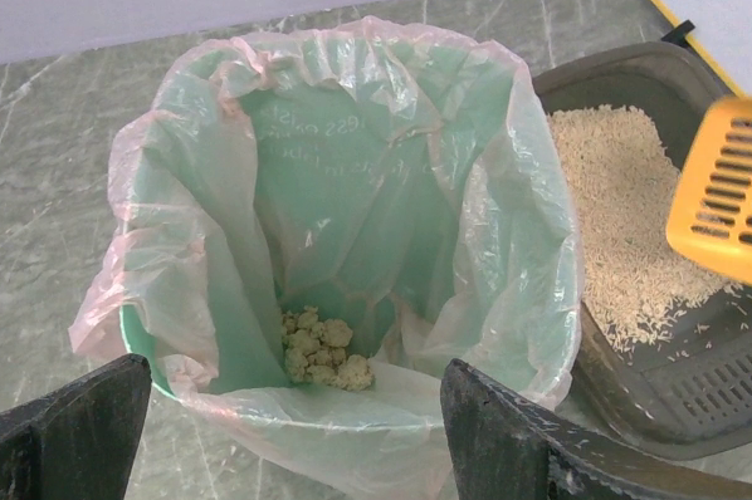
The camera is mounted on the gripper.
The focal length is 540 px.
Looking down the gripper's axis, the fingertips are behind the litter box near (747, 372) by 14.3 cm.
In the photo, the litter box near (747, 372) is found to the right of the gripper.
